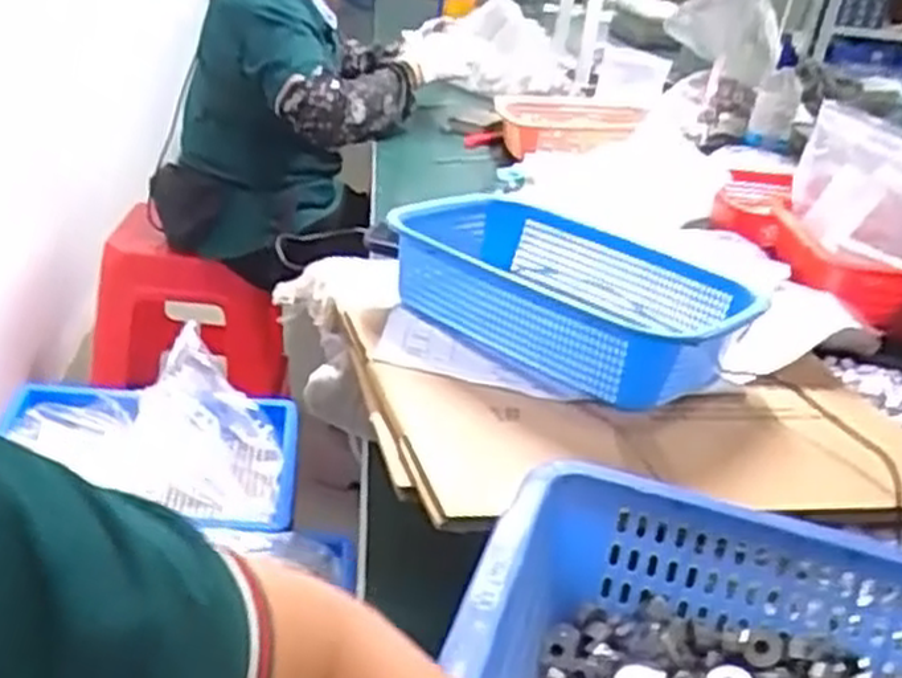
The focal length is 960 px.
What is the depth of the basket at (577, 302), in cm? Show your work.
Endpoints: (386, 220), (725, 351)
Real size ~ 30.7 cm
Apparent size = sqrt((725 - 386)**2 + (351 - 220)**2) = 363 px
Distance = focal length * real size / apparent size = 960 * 30.7 / 363 = 81.2 cm
